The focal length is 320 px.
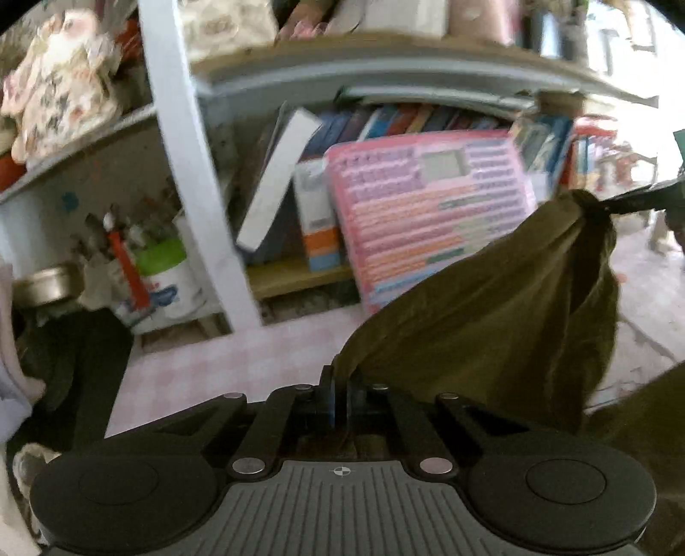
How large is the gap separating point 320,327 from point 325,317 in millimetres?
19

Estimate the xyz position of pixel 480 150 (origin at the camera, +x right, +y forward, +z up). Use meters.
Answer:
(0.195, 0.394, 0.207)

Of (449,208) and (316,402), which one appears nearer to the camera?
(316,402)

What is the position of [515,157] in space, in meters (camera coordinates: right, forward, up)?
(0.267, 0.411, 0.214)

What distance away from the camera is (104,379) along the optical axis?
0.31 metres

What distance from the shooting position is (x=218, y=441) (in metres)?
0.07

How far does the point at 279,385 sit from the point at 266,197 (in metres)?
0.20

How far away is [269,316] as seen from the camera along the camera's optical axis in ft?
1.37

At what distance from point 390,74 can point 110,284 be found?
0.56 metres

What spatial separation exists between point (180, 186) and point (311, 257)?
0.18 m

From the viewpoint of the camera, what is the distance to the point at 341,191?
35.3cm

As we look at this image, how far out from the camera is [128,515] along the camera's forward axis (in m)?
0.04

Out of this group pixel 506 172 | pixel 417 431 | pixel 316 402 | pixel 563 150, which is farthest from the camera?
pixel 563 150

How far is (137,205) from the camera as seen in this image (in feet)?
1.58

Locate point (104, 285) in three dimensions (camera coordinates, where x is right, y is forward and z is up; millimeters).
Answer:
(-400, 426, 16)

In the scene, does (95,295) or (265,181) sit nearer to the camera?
(265,181)

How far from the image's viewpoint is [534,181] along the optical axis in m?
0.45

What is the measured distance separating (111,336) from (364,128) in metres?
0.45

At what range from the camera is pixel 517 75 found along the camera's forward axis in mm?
399

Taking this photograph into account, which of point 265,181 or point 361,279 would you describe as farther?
point 361,279

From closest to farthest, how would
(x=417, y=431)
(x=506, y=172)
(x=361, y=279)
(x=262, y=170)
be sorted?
(x=417, y=431)
(x=262, y=170)
(x=361, y=279)
(x=506, y=172)

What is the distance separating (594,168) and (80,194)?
1098mm

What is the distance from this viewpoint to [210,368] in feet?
1.14
